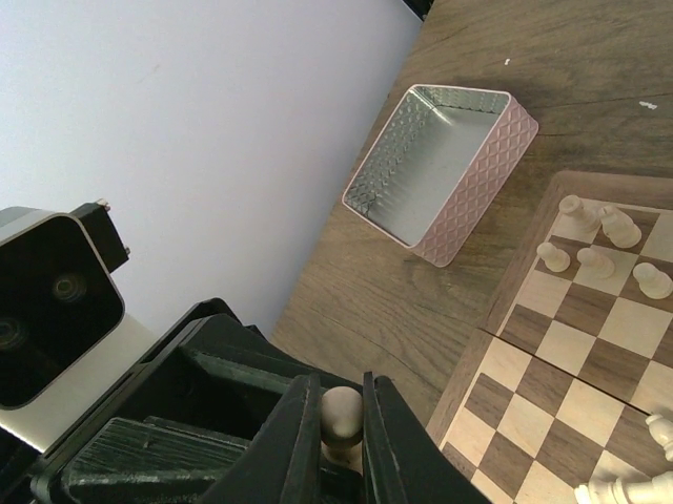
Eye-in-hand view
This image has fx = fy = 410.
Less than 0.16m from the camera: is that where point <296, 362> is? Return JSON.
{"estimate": true}

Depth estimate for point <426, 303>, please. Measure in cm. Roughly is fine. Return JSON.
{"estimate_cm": 42}

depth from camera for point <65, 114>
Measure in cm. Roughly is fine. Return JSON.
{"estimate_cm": 50}

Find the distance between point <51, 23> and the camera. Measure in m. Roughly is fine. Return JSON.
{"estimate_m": 0.48}

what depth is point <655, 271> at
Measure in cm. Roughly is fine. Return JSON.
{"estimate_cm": 23}

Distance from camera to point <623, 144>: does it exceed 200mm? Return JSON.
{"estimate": true}

